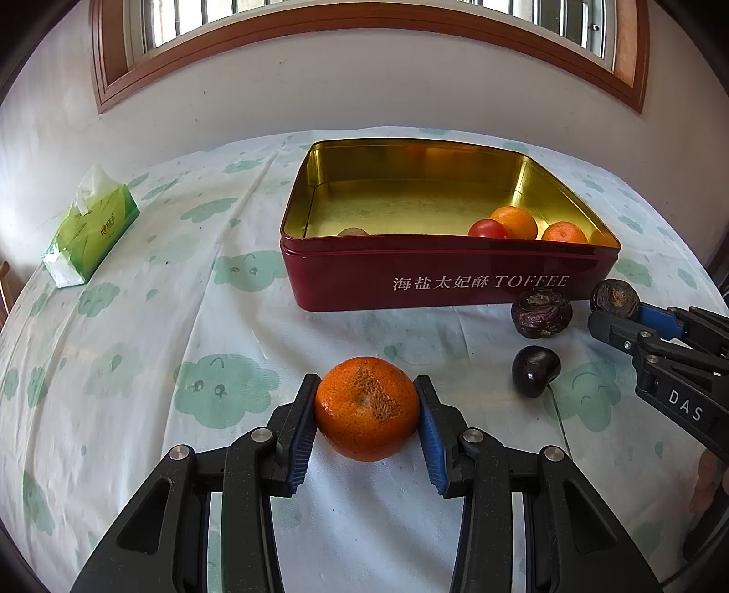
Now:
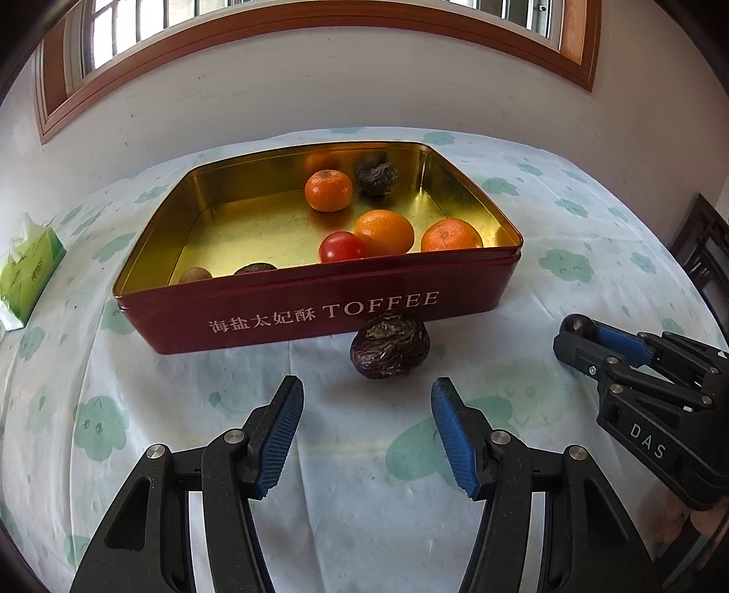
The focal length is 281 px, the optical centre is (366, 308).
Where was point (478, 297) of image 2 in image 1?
[588, 285]
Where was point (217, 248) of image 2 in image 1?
[351, 219]
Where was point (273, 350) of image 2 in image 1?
[442, 311]
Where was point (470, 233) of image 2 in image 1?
[581, 234]
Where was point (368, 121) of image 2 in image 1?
[445, 124]
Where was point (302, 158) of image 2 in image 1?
[424, 150]
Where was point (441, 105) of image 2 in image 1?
[511, 116]
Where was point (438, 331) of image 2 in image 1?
hidden
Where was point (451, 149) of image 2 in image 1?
hidden
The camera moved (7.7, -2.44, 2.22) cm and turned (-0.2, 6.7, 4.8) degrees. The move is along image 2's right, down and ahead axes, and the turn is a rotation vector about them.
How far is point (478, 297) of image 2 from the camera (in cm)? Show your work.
Same point in image 1: (588, 285)
Lens distortion: too large to triangulate
Depth: about 15.6 cm
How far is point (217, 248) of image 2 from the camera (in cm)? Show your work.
Same point in image 1: (351, 219)
Lens distortion: too large to triangulate
Depth: about 20.4 cm
